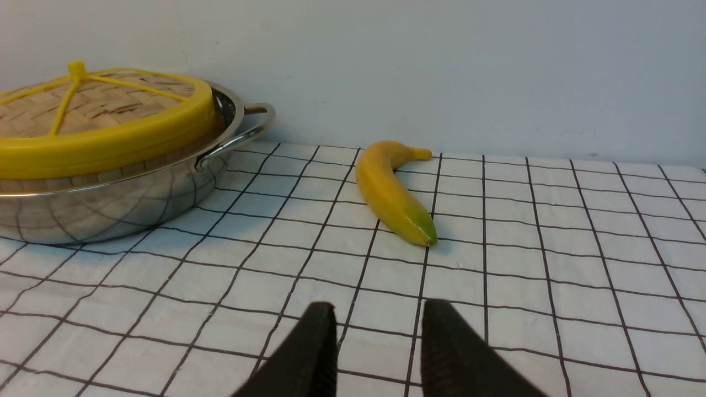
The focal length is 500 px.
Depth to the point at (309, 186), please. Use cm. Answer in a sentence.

The point at (309, 186) lies at roughly 51.3 cm from the camera.

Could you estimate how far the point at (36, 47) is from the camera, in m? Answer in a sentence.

From the lens, the point at (36, 47) is about 0.573 m away.

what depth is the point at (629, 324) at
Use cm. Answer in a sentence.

Measured from the camera, the point at (629, 324) is 35.4 cm away.

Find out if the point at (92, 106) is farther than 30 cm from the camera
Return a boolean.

true

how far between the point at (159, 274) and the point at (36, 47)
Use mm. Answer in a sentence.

Measured point to point, the point at (159, 274) and the point at (36, 47) are 361 mm apart.

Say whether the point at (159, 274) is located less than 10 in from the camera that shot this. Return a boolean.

false

